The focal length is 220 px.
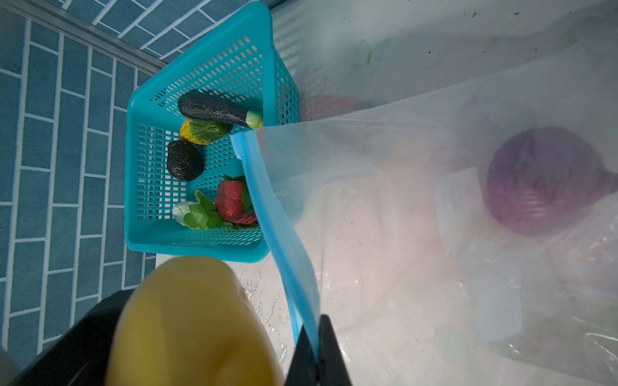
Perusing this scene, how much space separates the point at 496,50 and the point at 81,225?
2.453ft

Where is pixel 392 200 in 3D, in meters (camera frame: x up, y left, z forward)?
(0.001, -0.089, 0.249)

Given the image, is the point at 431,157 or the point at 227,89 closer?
the point at 431,157

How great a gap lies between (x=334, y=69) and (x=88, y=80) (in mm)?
548

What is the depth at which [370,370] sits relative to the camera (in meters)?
0.26

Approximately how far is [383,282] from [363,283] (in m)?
0.02

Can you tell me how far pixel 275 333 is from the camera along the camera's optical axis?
0.34m

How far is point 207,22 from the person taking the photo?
0.43 m

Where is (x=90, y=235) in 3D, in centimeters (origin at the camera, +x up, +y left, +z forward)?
(-6.9, 49.5, 48.1)

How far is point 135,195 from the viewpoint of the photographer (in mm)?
399

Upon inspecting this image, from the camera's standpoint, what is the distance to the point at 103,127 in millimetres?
492

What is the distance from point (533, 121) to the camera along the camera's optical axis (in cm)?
19.3

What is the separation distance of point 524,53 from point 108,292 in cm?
81.2

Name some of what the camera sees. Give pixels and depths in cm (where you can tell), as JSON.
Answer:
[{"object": "green-yellow cucumber", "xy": [200, 131], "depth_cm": 39.0}, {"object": "dark eggplant", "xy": [214, 108], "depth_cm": 33.6}, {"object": "light blue zipper", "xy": [277, 217]}]

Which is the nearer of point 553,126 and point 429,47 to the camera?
point 553,126

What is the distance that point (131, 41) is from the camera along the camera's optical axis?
501 millimetres

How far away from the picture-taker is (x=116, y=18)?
43.6 cm

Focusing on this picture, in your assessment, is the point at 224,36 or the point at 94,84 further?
the point at 94,84
